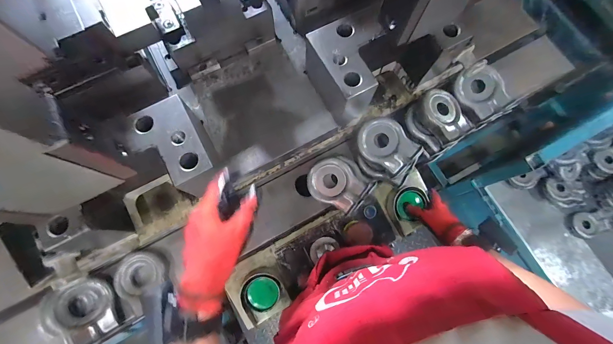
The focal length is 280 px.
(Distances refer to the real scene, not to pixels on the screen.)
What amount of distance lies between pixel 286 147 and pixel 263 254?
9.58 inches

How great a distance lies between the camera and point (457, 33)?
46.0 cm

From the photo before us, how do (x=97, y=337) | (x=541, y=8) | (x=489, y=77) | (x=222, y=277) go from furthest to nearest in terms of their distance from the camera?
(x=541, y=8) > (x=489, y=77) > (x=97, y=337) > (x=222, y=277)

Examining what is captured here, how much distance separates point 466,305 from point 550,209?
1070 mm

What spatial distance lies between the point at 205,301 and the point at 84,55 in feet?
1.351

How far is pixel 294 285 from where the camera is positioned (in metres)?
0.589

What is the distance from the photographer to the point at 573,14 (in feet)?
4.188

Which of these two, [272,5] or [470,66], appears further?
[272,5]

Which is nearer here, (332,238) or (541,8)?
(332,238)

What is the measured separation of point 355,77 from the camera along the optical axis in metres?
0.428

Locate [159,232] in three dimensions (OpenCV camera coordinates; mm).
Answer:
(-296, 121, 557)

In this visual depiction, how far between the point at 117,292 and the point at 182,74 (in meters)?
0.441

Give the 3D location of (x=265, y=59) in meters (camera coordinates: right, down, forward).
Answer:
(-0.081, -0.222, 0.544)

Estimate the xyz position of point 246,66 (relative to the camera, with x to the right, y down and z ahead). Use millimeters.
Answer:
(-118, -207, 543)

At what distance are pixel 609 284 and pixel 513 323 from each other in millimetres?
1116

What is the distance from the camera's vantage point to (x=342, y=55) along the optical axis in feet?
1.435

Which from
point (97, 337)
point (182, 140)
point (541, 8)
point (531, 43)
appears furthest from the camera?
point (541, 8)

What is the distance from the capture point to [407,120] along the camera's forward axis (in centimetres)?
61.7

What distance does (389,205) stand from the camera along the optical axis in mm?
632

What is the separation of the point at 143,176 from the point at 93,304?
9.95 inches

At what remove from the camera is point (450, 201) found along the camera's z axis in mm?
1080

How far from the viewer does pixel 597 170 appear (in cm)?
95.5
